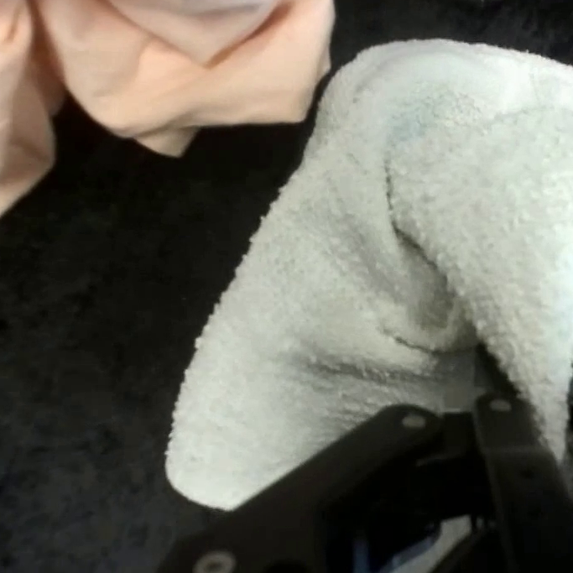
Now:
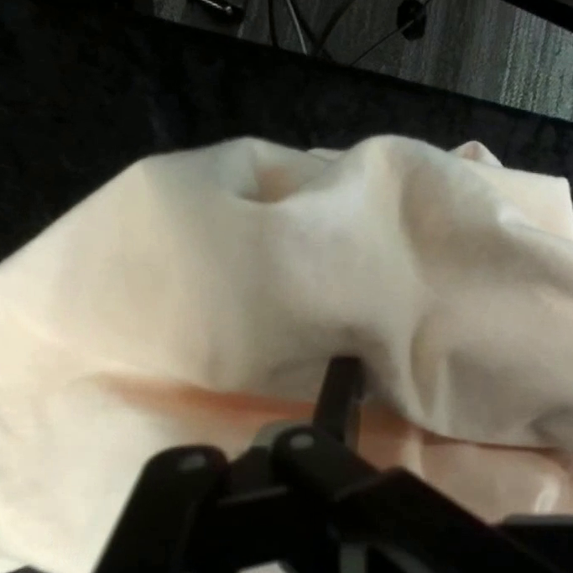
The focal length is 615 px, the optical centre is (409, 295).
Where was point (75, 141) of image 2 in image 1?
out of view
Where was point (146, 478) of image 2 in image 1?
on the gripper
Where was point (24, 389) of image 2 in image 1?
out of view
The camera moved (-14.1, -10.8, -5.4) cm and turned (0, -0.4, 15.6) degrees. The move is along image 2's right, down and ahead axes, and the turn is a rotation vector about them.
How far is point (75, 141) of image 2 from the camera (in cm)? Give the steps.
Match in image 1: out of view, so can't triangulate
Estimated depth ≈ 20.4 cm
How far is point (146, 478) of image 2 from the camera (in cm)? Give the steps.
Match in image 1: it moves with the camera, so can't triangulate
Estimated depth ≈ 10.3 cm
